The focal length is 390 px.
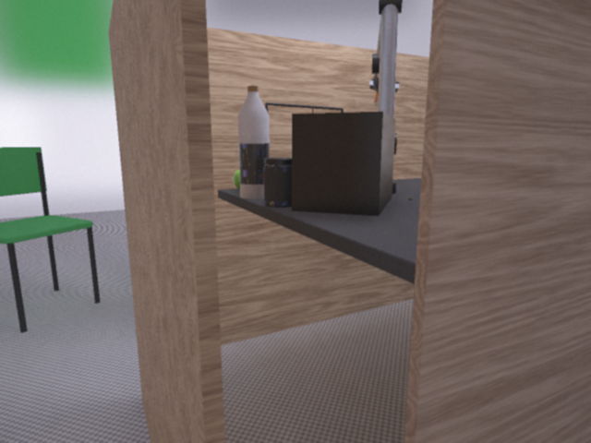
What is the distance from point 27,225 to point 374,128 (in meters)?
1.92

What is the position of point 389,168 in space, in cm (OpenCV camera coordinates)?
(24.0, -13.6, 98.7)

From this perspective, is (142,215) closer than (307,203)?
Yes

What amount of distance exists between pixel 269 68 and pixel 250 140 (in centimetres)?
63.8

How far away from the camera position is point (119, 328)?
6.063ft

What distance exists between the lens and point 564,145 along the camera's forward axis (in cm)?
56.6

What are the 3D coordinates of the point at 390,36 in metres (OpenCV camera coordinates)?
(0.288, -0.564, 1.173)

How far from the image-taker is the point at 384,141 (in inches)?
33.47

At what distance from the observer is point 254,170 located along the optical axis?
1081mm

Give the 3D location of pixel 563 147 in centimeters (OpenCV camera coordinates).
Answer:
(39.4, -10.9, 56.5)

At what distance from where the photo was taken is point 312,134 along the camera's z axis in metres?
0.85

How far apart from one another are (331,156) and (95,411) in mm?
1153

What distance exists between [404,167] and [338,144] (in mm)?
1250

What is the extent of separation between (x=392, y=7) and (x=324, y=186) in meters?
0.69

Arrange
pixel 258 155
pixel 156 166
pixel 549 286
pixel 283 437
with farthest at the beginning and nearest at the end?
pixel 283 437, pixel 258 155, pixel 549 286, pixel 156 166

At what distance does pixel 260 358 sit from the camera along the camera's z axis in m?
1.59

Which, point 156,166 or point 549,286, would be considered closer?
point 156,166

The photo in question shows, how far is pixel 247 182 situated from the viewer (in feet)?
3.58

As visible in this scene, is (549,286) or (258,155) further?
(258,155)

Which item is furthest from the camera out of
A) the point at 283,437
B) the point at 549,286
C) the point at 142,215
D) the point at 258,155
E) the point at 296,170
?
the point at 283,437

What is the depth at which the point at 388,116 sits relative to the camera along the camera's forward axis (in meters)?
0.89

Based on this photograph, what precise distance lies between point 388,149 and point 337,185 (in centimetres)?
18.2

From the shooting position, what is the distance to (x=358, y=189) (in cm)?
84.0
